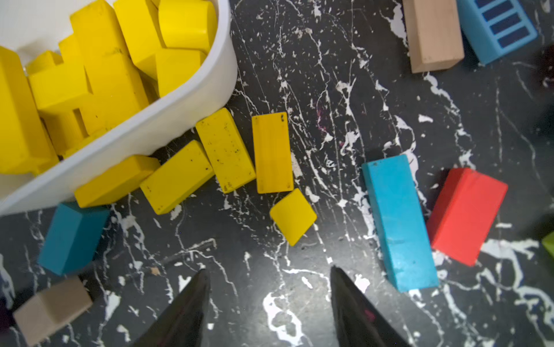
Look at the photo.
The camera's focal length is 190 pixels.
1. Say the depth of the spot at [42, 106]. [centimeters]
15.6
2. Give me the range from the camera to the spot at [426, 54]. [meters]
0.144
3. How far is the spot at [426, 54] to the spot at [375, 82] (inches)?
1.4
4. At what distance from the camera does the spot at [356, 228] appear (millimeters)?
157
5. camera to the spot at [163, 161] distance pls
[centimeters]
17.5
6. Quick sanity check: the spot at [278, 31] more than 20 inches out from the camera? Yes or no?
No.
